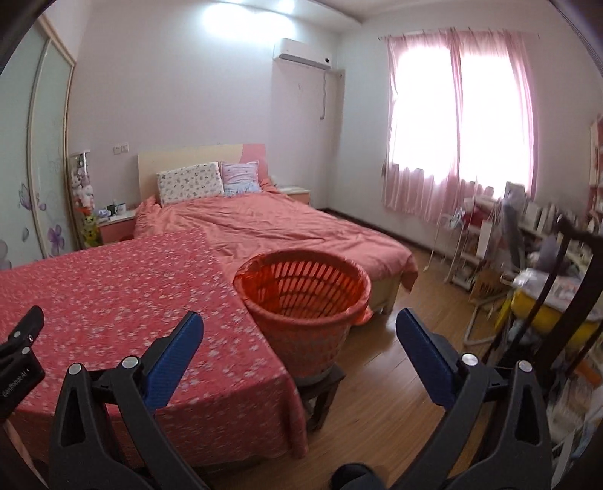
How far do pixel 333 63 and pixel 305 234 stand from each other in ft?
9.43

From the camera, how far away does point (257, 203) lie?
197.1 cm

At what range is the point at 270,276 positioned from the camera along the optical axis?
55.7 cm

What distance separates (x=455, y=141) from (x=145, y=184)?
301.3cm

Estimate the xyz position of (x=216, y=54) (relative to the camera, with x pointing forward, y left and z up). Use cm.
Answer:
(178.5, 93.9, 211.3)

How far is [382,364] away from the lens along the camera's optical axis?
1.01m

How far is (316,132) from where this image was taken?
2.90 m

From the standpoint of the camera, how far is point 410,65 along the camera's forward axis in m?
1.77

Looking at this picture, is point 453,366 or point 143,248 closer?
point 453,366

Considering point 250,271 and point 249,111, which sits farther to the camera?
point 249,111

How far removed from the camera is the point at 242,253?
1.08m

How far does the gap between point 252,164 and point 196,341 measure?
257.5 cm

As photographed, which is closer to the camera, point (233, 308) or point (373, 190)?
point (233, 308)

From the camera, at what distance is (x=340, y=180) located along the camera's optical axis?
316.0cm

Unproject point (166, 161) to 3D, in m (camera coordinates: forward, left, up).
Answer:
(1.930, 1.345, 0.849)

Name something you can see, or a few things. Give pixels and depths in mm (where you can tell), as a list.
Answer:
- bed [286, 226]: 1478 mm
- orange slatted basket [305, 298]: 608 mm
- red flowered cloth [113, 294]: 330 mm
- dark chair [582, 291]
- small dark stool [320, 385]: 472 mm

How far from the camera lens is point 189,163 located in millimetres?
2068

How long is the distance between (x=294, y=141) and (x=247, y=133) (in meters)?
0.66
